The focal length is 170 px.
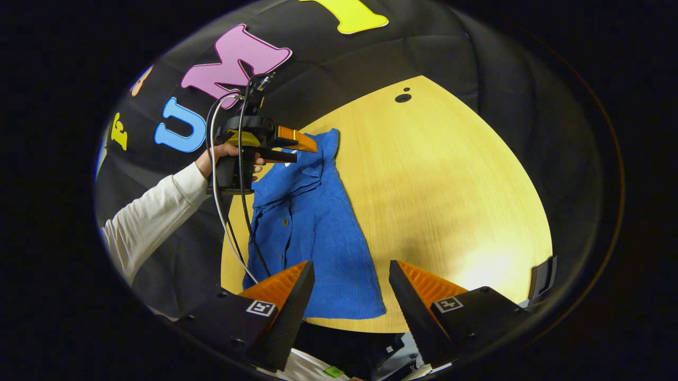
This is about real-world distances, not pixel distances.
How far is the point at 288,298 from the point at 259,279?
430 millimetres

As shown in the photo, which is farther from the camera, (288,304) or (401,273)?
(401,273)

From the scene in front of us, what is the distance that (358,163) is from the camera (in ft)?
1.324

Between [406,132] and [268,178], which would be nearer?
[406,132]

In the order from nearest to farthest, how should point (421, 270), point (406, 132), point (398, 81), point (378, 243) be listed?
point (421, 270) → point (378, 243) → point (406, 132) → point (398, 81)

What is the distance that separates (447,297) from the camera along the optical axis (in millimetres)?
68

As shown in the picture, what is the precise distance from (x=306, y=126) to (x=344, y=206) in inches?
19.34

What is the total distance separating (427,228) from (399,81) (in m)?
0.576

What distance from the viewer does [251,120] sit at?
0.688ft

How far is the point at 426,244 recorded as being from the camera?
239 millimetres

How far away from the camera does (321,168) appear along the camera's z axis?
0.455 m

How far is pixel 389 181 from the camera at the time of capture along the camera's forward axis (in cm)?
33.5

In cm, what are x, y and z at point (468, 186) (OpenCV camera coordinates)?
(22.3, -1.7, 23.3)

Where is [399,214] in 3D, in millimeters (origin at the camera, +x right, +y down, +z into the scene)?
(106, 41, 292)

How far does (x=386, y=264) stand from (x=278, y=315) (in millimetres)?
237

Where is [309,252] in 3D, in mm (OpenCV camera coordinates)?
(-68, 143, 348)

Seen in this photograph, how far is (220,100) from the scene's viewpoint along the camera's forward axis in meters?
0.407

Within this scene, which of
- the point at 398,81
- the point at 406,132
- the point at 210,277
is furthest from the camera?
the point at 210,277

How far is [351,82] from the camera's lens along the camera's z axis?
1.518ft

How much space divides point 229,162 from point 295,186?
0.863 ft

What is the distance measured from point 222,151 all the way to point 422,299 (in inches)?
12.70

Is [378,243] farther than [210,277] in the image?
No

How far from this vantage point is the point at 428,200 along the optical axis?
270 millimetres
